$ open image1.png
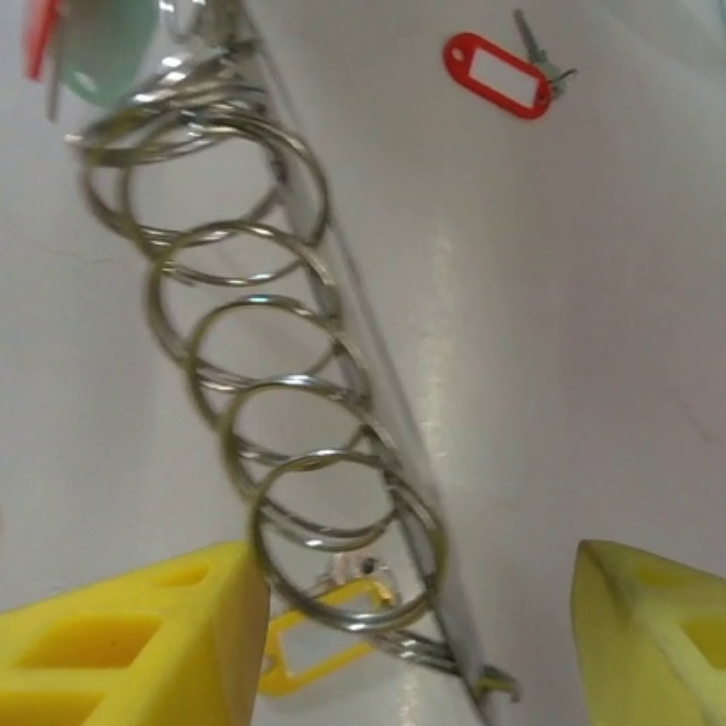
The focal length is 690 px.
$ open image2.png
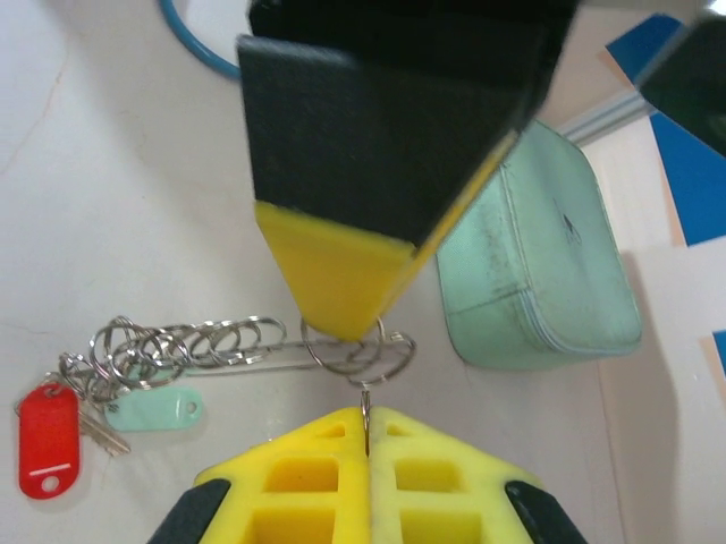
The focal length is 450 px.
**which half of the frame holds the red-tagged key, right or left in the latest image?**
left

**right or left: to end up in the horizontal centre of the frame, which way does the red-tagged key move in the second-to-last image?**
left

